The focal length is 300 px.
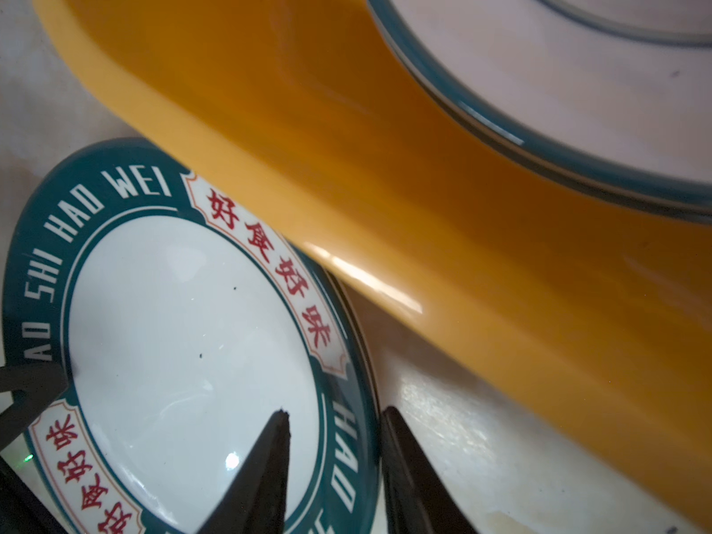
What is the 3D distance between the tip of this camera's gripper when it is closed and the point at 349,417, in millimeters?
7

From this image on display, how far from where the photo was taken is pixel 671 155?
0.066 m

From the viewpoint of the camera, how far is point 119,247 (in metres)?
0.130

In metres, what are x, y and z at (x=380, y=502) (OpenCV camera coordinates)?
(0.010, 0.094, 0.132)

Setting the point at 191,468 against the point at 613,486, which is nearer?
the point at 613,486

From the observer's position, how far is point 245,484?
0.065 meters

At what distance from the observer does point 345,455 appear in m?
0.105

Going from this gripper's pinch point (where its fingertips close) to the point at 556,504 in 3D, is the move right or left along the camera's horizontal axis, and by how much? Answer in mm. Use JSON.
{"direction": "right", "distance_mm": 78}

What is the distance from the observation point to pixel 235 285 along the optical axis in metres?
0.118

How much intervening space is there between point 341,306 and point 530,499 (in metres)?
0.098

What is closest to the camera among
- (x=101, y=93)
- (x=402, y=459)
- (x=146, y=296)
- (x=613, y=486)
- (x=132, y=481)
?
(x=101, y=93)

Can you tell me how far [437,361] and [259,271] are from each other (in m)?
0.074

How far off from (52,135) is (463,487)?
0.264m

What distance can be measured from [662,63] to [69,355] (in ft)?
0.837

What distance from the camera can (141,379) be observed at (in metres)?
0.142

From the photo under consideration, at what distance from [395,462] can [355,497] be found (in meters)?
0.039

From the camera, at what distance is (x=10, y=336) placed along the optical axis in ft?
0.472

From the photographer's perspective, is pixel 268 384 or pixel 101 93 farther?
pixel 268 384

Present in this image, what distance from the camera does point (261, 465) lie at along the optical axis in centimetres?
7.0

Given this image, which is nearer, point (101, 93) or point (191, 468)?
point (101, 93)

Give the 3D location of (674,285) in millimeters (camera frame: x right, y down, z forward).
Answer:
(88, 5, 90)

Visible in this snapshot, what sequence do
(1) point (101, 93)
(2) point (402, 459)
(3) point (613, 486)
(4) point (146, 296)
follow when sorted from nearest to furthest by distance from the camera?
(1) point (101, 93) → (2) point (402, 459) → (3) point (613, 486) → (4) point (146, 296)

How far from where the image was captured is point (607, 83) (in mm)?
73

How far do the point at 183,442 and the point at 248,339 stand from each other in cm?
6.7

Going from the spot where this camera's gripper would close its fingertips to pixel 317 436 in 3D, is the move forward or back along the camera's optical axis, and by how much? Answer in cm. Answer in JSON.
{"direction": "forward", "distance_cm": 2.1}

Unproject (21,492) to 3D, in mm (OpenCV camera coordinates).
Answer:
(-255, 161, 215)

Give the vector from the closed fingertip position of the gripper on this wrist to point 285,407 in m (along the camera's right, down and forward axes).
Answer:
(-0.021, 0.007, 0.025)
